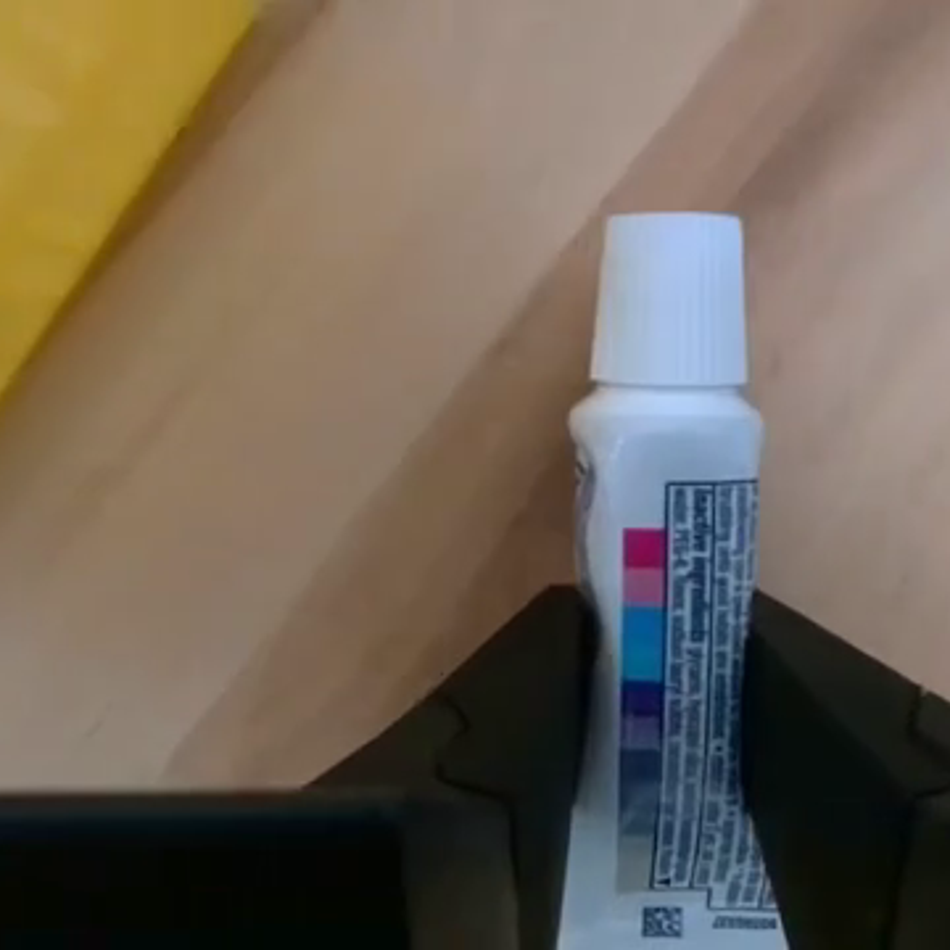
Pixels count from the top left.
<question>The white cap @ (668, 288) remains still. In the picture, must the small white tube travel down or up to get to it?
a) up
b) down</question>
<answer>a</answer>
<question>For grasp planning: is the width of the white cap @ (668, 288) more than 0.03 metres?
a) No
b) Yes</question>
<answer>a</answer>
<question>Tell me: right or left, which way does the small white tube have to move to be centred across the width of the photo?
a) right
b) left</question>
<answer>b</answer>
